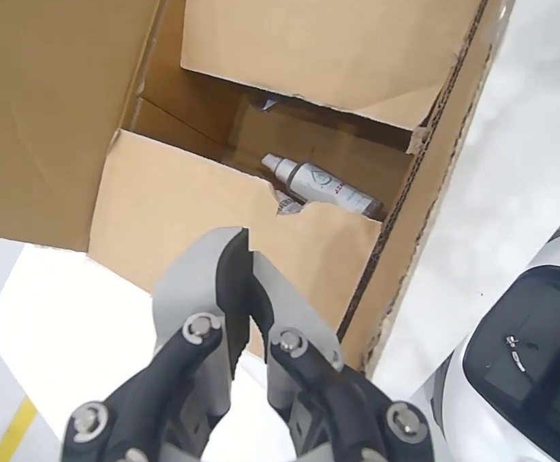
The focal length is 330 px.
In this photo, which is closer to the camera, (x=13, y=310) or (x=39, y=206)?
(x=39, y=206)

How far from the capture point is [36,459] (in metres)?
1.199

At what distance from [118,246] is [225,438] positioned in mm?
288

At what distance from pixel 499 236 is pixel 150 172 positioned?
34.0 cm

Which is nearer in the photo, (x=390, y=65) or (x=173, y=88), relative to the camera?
(x=390, y=65)

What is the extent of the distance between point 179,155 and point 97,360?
37.8 cm

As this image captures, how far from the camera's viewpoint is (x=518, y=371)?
24.57 inches

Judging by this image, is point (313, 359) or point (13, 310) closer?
point (313, 359)

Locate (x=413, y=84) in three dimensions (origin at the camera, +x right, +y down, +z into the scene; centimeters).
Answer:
(9.4, -10.4, 24.5)

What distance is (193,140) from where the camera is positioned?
0.373 meters

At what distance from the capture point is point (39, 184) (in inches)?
9.72

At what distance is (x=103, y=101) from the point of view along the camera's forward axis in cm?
26.6

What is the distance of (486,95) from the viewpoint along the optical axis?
361 millimetres

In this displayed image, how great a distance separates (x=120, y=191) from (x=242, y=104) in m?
0.217

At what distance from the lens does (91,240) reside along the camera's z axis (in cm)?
29.0

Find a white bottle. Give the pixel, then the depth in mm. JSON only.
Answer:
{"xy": [321, 187], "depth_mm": 368}

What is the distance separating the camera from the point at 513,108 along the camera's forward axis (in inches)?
13.89

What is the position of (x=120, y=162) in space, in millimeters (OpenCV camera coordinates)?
(-140, -61, 279)
